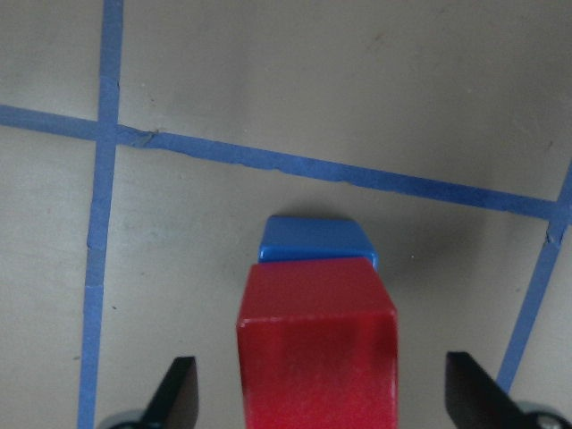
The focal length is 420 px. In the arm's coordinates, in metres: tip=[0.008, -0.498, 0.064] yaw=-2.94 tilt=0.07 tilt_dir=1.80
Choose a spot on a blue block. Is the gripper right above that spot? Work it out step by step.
Blue block: at (292, 239)
Going straight down, the gripper lands at: (318, 365)
Error right in the image ~ -0.008 m
Error up in the image ~ 0.044 m
Image right, in the arm's axes = (cos(yaw), sin(yaw)) = (cos(-2.94), sin(-2.94)) = (-0.980, -0.200)
Image up, in the arm's axes = (-sin(yaw), cos(yaw)) = (0.200, -0.980)
Move = error right * image right + error up * image up = -0.008 * (-0.980, -0.200) + 0.044 * (0.200, -0.980) = (0.017, -0.042) m
New position = tip + move = (0.008, -0.498) + (0.017, -0.042) = (0.025, -0.540) m
Distance to move = sqrt(0.017**2 + (-0.042)**2) = 0.045 m
Lined up (within 0.02 m)? 0.045 >= 0.02, so no
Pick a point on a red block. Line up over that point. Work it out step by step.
Red block: at (316, 325)
Going straight down, the gripper lands at: (318, 365)
Error right in the image ~ -0.002 m
Error up in the image ~ 0.029 m
Image right, in the arm's axes = (cos(yaw), sin(yaw)) = (cos(-2.94), sin(-2.94)) = (-0.980, -0.200)
Image up, in the arm's axes = (-sin(yaw), cos(yaw)) = (0.200, -0.980)
Move = error right * image right + error up * image up = -0.002 * (-0.980, -0.200) + 0.029 * (0.200, -0.980) = (0.008, -0.028) m
New position = tip + move = (0.008, -0.498) + (0.008, -0.028) = (0.016, -0.526) m
Distance to move = sqrt(0.008**2 + (-0.028)**2) = 0.029 m
Already lined up (within 0.02 m)? 0.029 >= 0.02, so no
